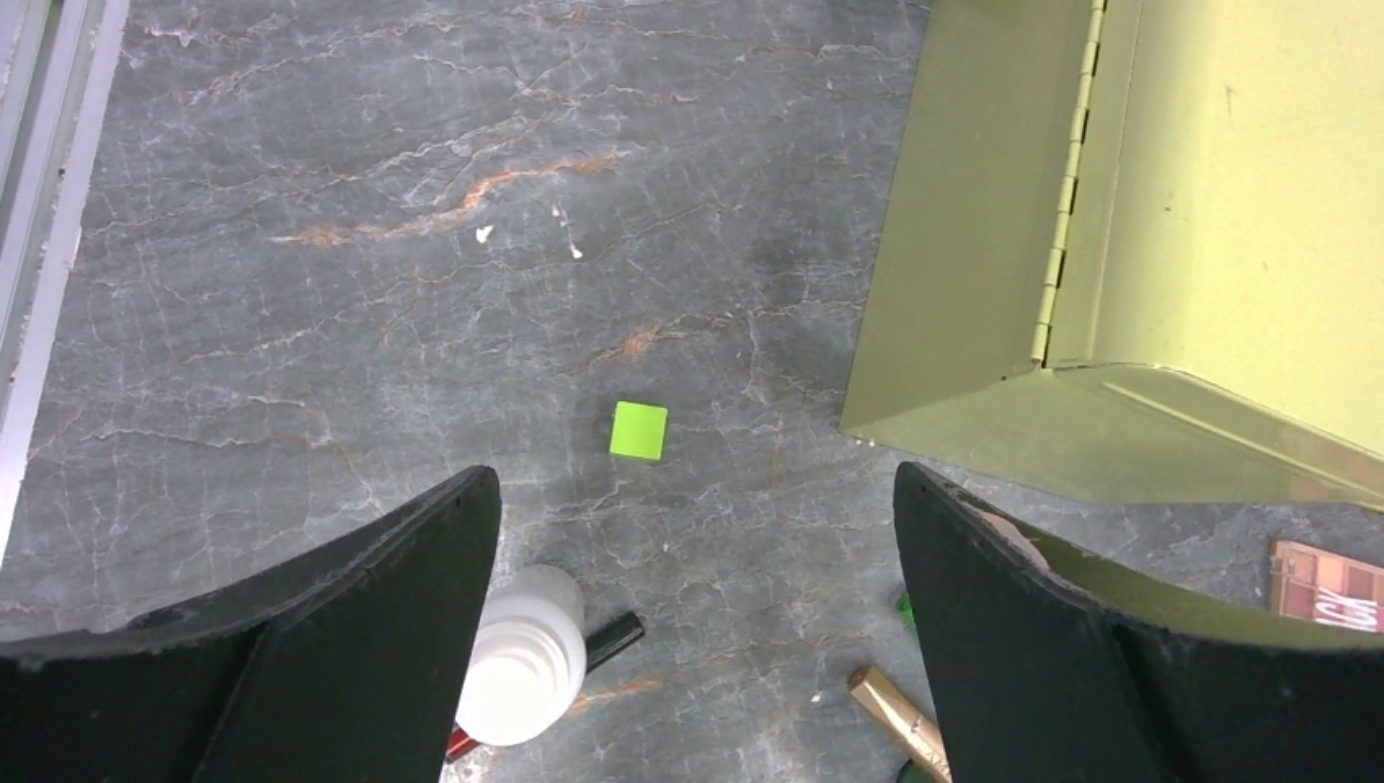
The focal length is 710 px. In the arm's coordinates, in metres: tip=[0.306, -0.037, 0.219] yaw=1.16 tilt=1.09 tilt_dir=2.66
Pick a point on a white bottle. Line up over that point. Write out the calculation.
White bottle: at (526, 672)
Going straight down, the gripper lands at: (637, 515)
Gap right in the picture ≈ -0.038 m
Gap up in the picture ≈ -0.048 m
Picture right, in the arm's axes = (cos(yaw), sin(yaw)) = (cos(1.16), sin(1.16)) = (0.399, 0.917)
Picture up, in the arm's axes = (-sin(yaw), cos(yaw)) = (-0.917, 0.399)
Move = gap right * picture right + gap up * picture up = -0.038 * (0.399, 0.917) + (-0.048) * (-0.917, 0.399) = (0.029, -0.054) m
Target = tip + move = (0.306, -0.037) + (0.029, -0.054) = (0.335, -0.091) m
Distance to move = sqrt(0.029^2 + (-0.054)^2) = 0.061 m
Lined up before moving (within 0.02 m)? 0.061 >= 0.02, so no
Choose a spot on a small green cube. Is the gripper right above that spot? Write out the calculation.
Small green cube: at (642, 420)
Going straight down, the gripper lands at: (637, 515)
Gap right in the picture ≈ 0.001 m
Gap up in the picture ≈ 0.044 m
Picture right, in the arm's axes = (cos(yaw), sin(yaw)) = (cos(1.16), sin(1.16)) = (0.399, 0.917)
Picture up, in the arm's axes = (-sin(yaw), cos(yaw)) = (-0.917, 0.399)
Move = gap right * picture right + gap up * picture up = 0.001 * (0.399, 0.917) + 0.044 * (-0.917, 0.399) = (-0.040, 0.018) m
Target = tip + move = (0.306, -0.037) + (-0.040, 0.018) = (0.266, -0.019) m
Distance to move = sqrt((-0.040)^2 + 0.018^2) = 0.044 m
Lined up (within 0.02 m)? 0.044 >= 0.02, so no
